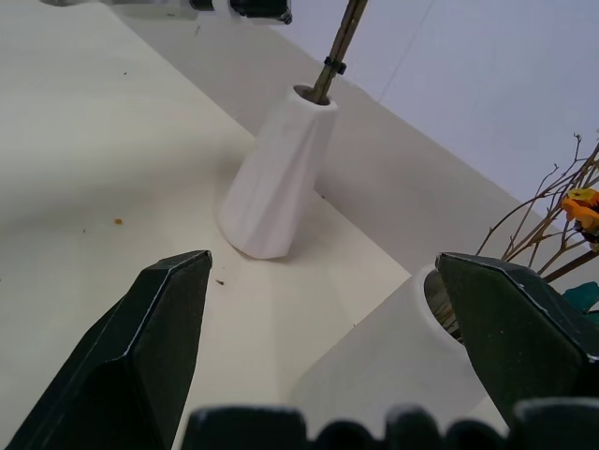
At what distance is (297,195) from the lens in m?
0.30

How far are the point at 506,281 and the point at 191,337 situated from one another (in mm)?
68

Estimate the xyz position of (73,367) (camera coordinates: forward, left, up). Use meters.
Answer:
(0.057, 0.034, -0.022)

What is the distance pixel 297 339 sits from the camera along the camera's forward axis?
0.977ft

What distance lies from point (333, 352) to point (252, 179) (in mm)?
149

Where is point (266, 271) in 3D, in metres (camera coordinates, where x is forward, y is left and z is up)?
(0.341, 0.026, -0.043)

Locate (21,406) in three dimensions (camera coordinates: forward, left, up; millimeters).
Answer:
(193, 145, -97)

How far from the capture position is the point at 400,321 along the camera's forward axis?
0.18 meters

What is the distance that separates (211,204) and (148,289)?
31.2 centimetres

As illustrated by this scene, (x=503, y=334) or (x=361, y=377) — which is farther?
(x=361, y=377)

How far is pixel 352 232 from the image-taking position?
1.457ft

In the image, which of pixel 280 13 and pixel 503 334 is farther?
pixel 280 13

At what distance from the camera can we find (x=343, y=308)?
0.34 m

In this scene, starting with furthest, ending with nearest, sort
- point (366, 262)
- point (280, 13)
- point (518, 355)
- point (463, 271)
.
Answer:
point (366, 262)
point (280, 13)
point (463, 271)
point (518, 355)

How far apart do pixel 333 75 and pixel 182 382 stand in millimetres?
246

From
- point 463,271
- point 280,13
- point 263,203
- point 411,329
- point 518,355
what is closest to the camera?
point 518,355

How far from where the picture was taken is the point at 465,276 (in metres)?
0.09

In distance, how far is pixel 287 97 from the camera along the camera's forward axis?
27.0 cm

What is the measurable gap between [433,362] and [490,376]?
0.287 feet

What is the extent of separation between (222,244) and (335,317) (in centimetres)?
12.3

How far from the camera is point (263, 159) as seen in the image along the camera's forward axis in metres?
0.29

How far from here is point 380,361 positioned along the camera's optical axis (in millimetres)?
182

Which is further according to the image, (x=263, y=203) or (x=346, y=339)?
(x=263, y=203)
